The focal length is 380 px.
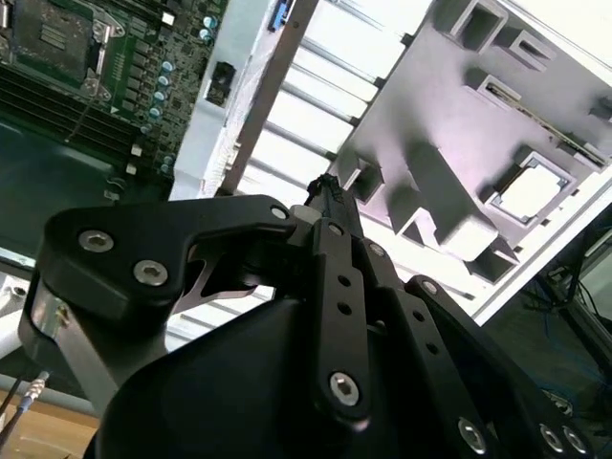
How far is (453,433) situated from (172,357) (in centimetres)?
5.0

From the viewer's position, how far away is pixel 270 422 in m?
0.061

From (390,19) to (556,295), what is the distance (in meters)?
1.127

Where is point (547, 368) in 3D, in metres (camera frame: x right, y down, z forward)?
(1.132, 0.664, 1.748)

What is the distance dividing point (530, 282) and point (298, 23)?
4.394ft

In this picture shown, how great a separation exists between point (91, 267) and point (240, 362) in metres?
0.033

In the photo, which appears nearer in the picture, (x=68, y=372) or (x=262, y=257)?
(x=68, y=372)

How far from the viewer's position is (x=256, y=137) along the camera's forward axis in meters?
0.341

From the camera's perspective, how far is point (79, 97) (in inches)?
12.84

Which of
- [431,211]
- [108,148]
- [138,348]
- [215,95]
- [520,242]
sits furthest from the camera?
[520,242]

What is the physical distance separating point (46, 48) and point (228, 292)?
316 millimetres

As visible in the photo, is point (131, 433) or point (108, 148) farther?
point (108, 148)

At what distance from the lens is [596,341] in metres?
1.007

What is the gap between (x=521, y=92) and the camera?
1.059ft

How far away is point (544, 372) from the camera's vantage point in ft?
5.789

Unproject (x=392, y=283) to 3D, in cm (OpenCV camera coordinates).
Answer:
(2.6, 1.7, 11.4)

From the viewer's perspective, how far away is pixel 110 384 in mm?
65

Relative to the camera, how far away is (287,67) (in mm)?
311

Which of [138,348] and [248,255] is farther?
[248,255]

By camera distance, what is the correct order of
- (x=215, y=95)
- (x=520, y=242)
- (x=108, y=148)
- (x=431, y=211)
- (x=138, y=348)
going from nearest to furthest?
(x=138, y=348), (x=215, y=95), (x=431, y=211), (x=108, y=148), (x=520, y=242)

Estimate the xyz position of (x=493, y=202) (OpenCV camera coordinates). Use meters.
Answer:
(0.184, -0.024, 0.366)

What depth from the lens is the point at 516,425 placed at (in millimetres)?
82

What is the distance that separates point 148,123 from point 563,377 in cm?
214.5
